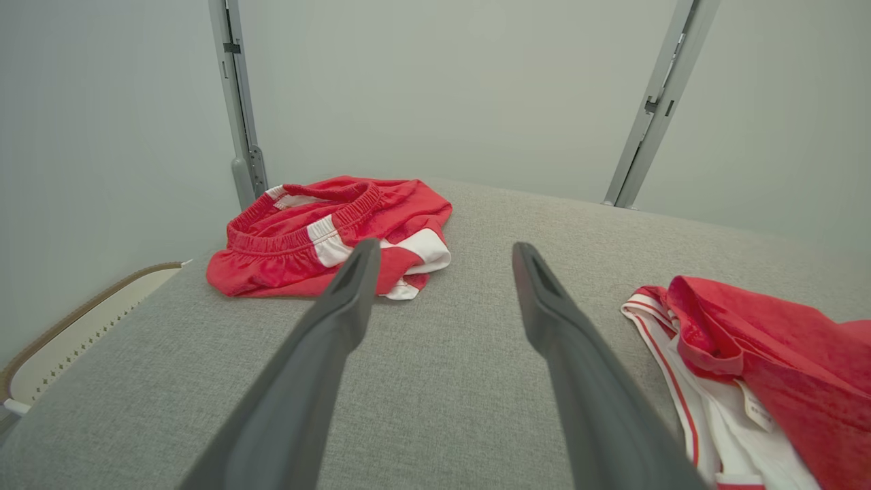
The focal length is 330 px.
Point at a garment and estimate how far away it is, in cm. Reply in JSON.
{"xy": [294, 235], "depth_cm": 28.3}
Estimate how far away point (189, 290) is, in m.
0.28
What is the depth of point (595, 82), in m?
0.74
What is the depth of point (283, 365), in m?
0.06
